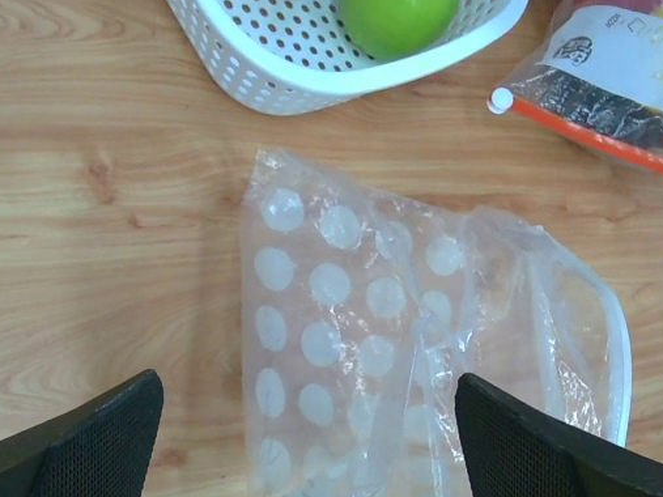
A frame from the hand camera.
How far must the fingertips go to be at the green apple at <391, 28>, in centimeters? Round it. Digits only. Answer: 28
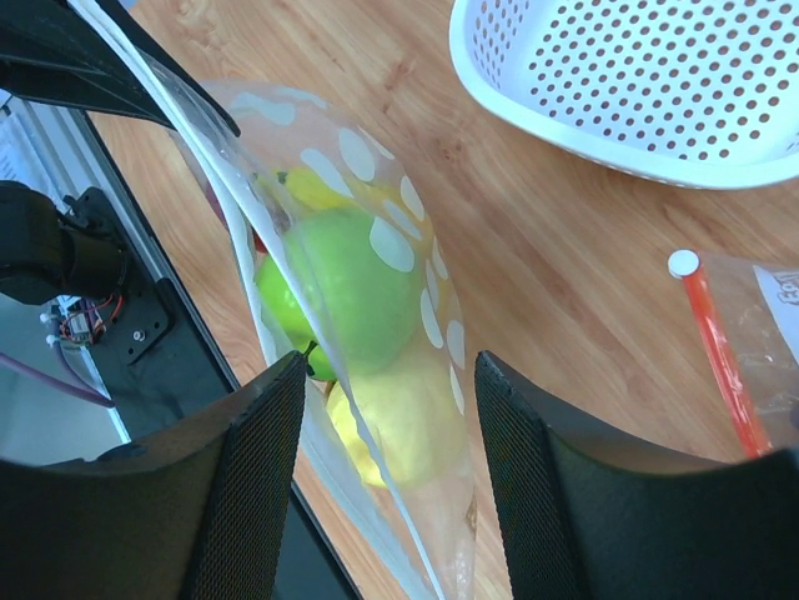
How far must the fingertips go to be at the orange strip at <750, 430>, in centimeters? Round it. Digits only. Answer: 22
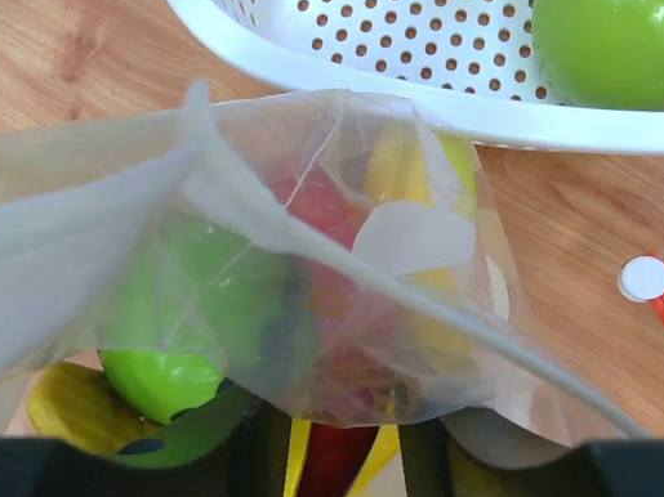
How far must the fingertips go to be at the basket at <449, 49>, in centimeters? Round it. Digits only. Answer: 16
